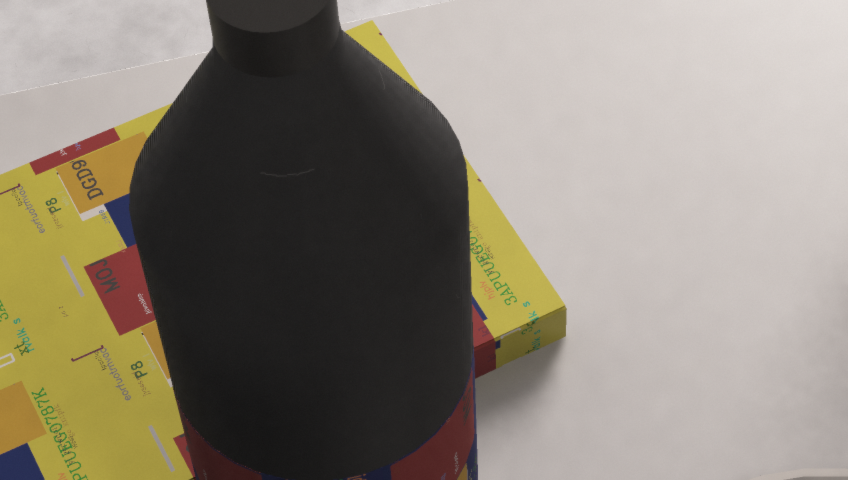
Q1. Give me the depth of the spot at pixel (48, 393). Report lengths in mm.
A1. 770

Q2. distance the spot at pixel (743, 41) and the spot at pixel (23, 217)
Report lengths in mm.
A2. 300

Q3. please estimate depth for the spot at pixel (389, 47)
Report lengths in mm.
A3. 857

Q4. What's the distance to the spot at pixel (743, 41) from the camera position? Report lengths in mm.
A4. 878

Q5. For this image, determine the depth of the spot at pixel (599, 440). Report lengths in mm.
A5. 773

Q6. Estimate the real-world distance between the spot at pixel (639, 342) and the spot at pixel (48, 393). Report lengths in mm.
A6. 218

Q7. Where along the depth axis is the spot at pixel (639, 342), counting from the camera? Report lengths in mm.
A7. 796

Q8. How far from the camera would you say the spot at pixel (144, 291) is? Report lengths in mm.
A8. 794

